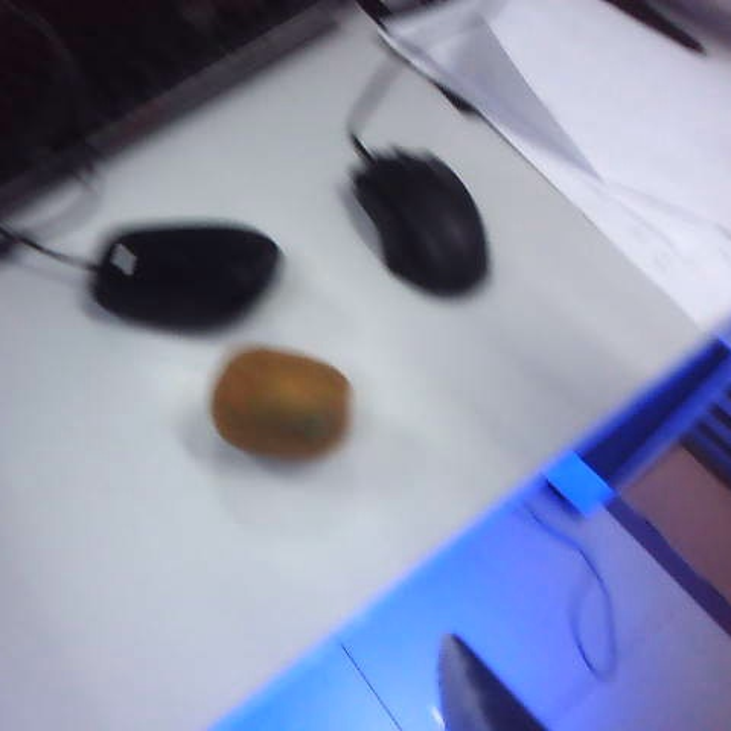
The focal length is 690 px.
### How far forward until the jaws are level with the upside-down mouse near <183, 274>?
0.289m

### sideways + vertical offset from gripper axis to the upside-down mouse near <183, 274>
left 0.040m, down 0.059m

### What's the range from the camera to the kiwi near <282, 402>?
0.307m

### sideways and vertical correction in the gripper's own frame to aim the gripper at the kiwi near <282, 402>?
right 0.013m, down 0.083m

